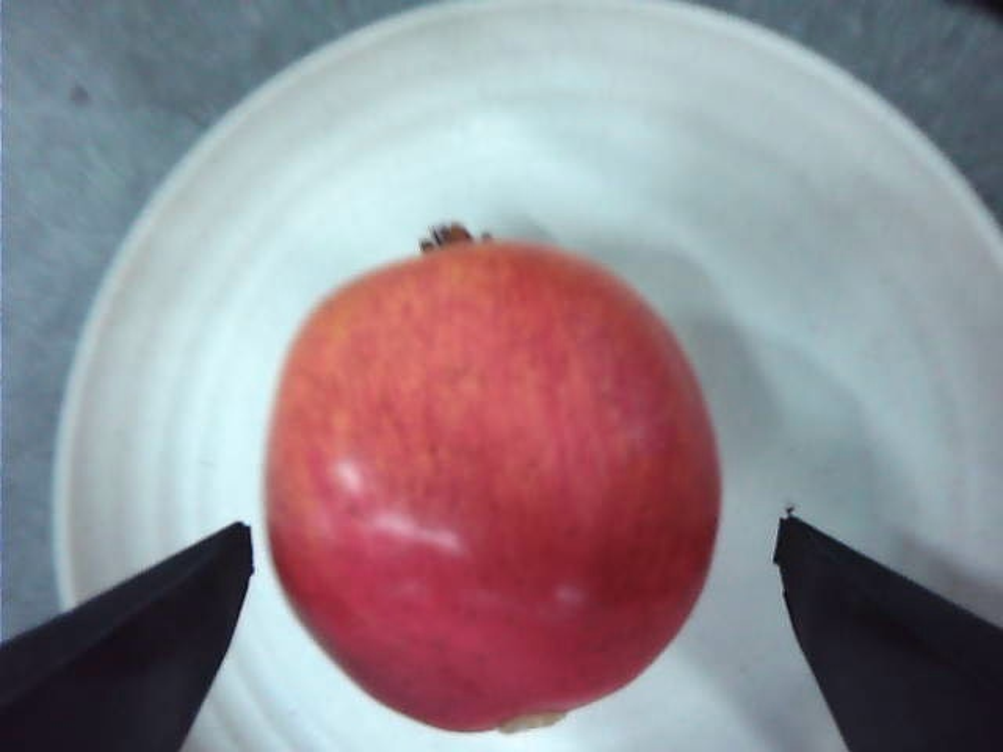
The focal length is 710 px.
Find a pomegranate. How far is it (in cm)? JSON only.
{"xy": [494, 486], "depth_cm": 9.1}
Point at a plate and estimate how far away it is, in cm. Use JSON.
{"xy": [878, 282], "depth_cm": 15.2}
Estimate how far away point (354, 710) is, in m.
0.16
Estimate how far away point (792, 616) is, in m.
0.11
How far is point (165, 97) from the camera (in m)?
0.19
